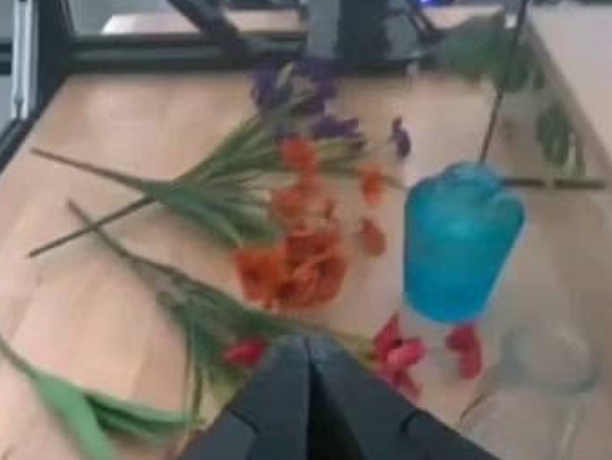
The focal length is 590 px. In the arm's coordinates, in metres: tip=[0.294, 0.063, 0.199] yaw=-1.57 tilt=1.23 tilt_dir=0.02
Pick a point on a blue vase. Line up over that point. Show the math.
Blue vase: at (462, 212)
Where the gripper would land: below the picture
Gap right in the picture ≈ 0.109 m
Gap up in the picture ≈ 0.209 m
Picture right, in the arm's axes = (cos(yaw), sin(yaw)) = (cos(-1.57), sin(-1.57)) = (0.001, -1.000)
Picture up, in the arm's axes = (-sin(yaw), cos(yaw)) = (1.000, 0.001)
Move = gap right × picture right + gap up × picture up = 0.109 × (0.001, -1.000) + 0.209 × (1.000, 0.001) = (0.209, -0.109) m
Goal = tip + move = (0.294, 0.063) + (0.209, -0.109) = (0.503, -0.046) m
Length of the move = √(0.209² + (-0.109)²) = 0.236 m
Already lined up (within 0.02 m)? 0.236 ≥ 0.02, so no
